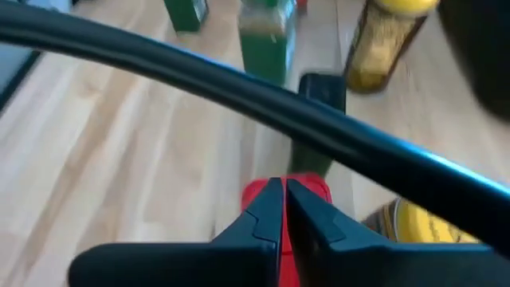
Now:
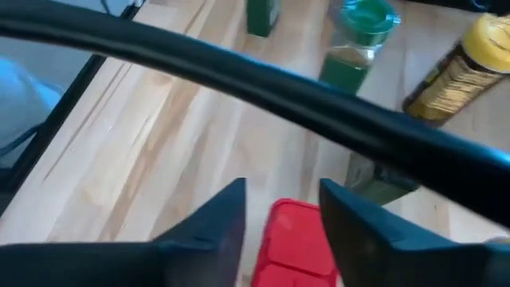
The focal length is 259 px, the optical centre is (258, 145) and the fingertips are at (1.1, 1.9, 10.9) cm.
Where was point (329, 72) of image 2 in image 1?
[250, 51]
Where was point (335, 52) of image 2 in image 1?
[248, 25]
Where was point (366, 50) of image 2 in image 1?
[277, 15]
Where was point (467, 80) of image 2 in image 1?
[386, 34]
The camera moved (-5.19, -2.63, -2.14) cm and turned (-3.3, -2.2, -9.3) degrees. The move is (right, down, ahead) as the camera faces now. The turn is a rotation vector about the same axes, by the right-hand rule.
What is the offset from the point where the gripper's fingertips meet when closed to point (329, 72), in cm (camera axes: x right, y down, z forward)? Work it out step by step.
Same point in image 1: (250, 51)
Lens distortion: small
Without the rotation = (250, 51) rotated by (3.3, 2.2, 9.3) degrees = (277, 34)
Shift in x = 277 - 329 = -52 px
Pixels from centre = 277 - 258 = 19 px
Depth = (focal length × move right - pixels from centre × move ahead) / shift = (259 × (-5.19) - 19 × (-2.14)) / (-52) = (-1344.21 - (-40.66)) / (-52) = -1303.55 / (-52) = 25.1 cm
Right of the camera = (x - centre x) × depth / focal length = (329 - 258) × 25.1 / 259 = 6.9 cm
Down from the camera = (y - centre y) × depth / focal length = (72 - 145) × 25.1 / 259 = -7.1 cm
Offset = (right, down, depth) - fingertips = (6.9, -7.1, 25.1) - (1.1, 1.9, 10.9) = (5.8, -9.0, 14.2) cm
Is that point where the fingertips would close? no
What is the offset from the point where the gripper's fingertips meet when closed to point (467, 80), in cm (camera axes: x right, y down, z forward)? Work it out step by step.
Same point in image 1: (386, 34)
Lens distortion: small
Without the rotation = (386, 34) rotated by (3.3, 2.2, 9.3) degrees = (420, 38)
Shift in x = 420 - 467 = -47 px
Pixels from centre = 420 - 258 = 162 px
Depth = (focal length × move right - pixels from centre × move ahead) / shift = (259 × (-5.19) - 162 × (-2.14)) / (-47) = (-1344.21 - (-346.68)) / (-47) = -997.53 / (-47) = 21.2 cm
Right of the camera ≈ 17.3 cm
Down from the camera ≈ -5.3 cm
Offset = (right, down, depth) - fingertips = (17.3, -5.3, 21.2) - (1.1, 1.9, 10.9) = (16.2, -7.2, 10.3) cm
Is that point where the fingertips would close? no
